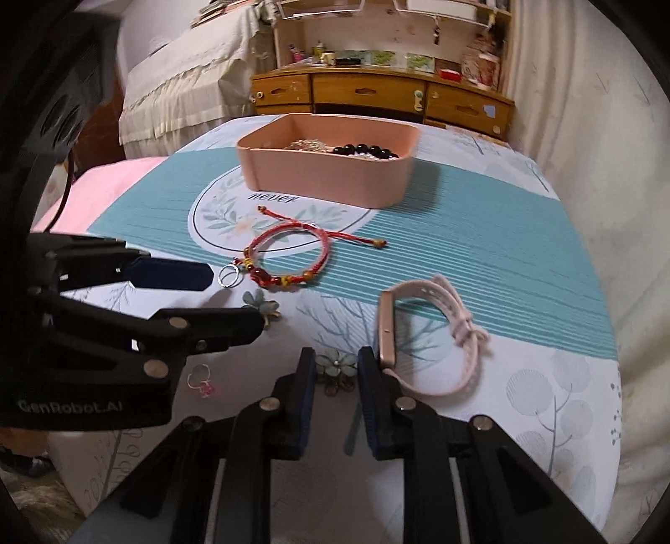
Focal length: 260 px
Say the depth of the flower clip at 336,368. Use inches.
4.8
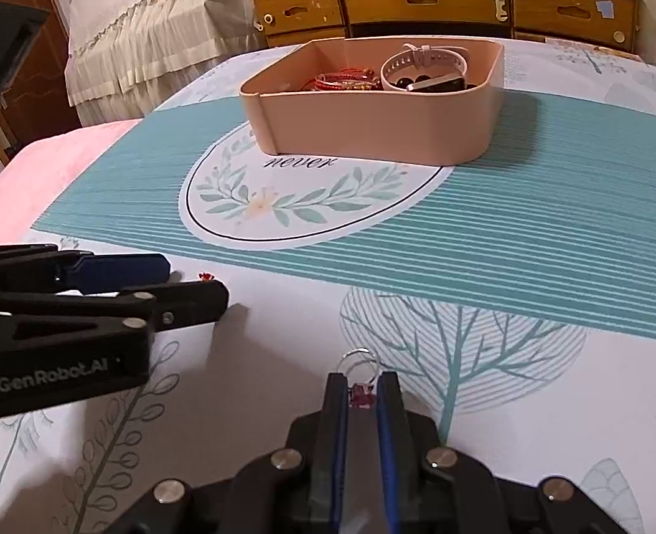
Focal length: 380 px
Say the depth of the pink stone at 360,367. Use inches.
5.5
